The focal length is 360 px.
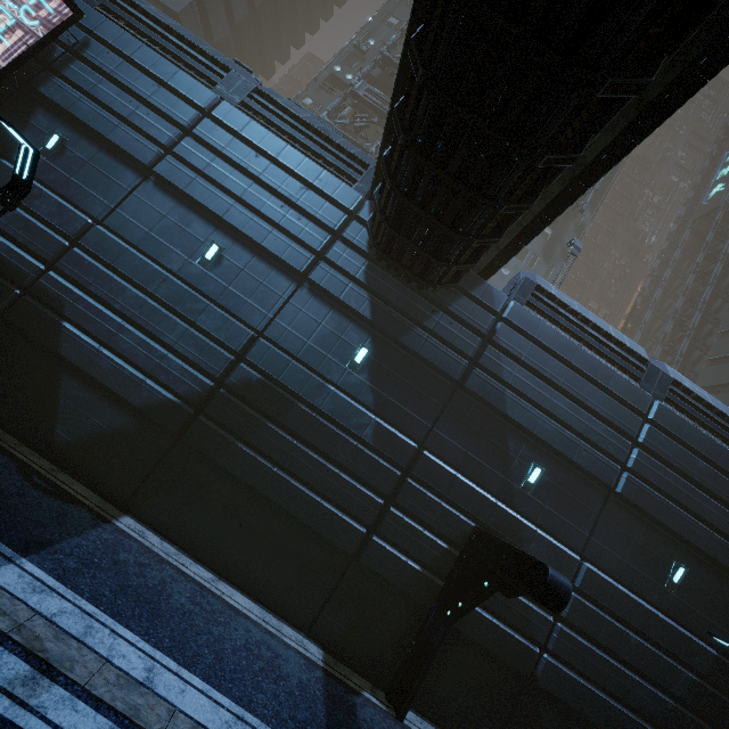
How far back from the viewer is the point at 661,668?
10.7 meters

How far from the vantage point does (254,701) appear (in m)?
6.57

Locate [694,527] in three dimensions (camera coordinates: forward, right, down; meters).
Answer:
(11.70, 10.59, 5.25)

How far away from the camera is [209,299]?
11422 mm

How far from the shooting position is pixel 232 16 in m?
34.1

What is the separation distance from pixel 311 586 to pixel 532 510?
22.9ft

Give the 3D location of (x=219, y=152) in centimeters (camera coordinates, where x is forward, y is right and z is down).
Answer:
(1202, -479, -701)

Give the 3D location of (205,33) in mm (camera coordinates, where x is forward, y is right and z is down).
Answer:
(33656, -14672, -30554)

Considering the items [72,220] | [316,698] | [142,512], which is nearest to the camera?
[316,698]

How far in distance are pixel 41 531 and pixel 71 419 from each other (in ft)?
12.7

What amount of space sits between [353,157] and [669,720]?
20.1 metres

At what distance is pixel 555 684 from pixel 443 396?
853 cm

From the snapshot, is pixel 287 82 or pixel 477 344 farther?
pixel 287 82

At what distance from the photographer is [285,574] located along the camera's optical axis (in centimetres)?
1002

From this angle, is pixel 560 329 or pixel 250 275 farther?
pixel 560 329

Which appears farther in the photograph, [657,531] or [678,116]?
[678,116]

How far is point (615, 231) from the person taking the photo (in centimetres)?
6031

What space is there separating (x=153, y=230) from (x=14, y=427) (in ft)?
22.0

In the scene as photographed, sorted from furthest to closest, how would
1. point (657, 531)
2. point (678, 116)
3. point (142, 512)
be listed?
point (678, 116)
point (657, 531)
point (142, 512)

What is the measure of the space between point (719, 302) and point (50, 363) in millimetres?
48905

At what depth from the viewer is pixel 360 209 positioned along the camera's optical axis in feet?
41.9

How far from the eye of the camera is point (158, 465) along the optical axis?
1012cm

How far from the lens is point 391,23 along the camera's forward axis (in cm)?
3241
